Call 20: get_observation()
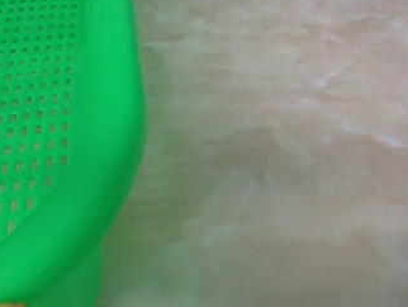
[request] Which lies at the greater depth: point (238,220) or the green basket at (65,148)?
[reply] the green basket at (65,148)
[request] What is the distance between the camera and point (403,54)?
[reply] 29 cm
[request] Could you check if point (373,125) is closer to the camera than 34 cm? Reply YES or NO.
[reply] YES
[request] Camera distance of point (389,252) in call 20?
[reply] 20 cm
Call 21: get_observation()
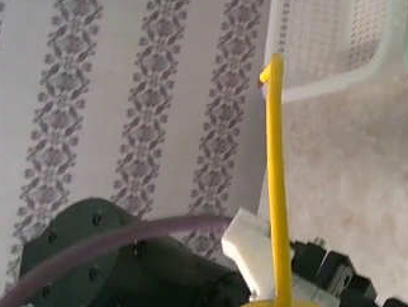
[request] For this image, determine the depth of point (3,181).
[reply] 81 cm
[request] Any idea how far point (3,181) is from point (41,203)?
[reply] 6 cm
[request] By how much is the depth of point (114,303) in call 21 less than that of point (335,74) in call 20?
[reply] 5 cm
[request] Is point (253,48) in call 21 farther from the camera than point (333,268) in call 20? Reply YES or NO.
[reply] YES
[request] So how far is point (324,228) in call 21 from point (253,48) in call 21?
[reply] 39 cm
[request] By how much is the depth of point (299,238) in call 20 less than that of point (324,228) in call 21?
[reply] 44 cm
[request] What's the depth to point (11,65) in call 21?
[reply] 79 cm
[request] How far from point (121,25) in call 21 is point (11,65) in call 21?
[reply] 17 cm
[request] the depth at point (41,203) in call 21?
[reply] 82 cm
